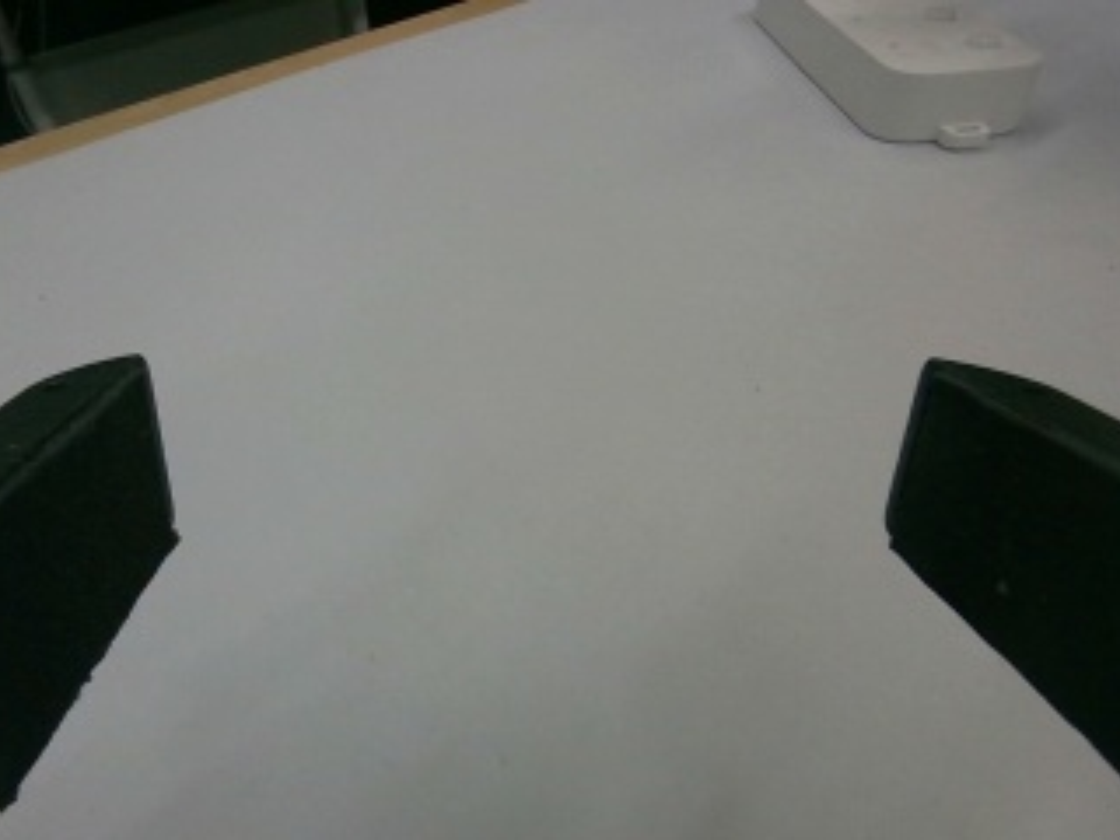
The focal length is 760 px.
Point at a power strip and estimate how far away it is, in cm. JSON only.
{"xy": [918, 64], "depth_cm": 33.7}
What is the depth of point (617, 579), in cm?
18.9
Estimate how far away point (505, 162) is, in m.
0.372
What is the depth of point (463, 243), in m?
0.317
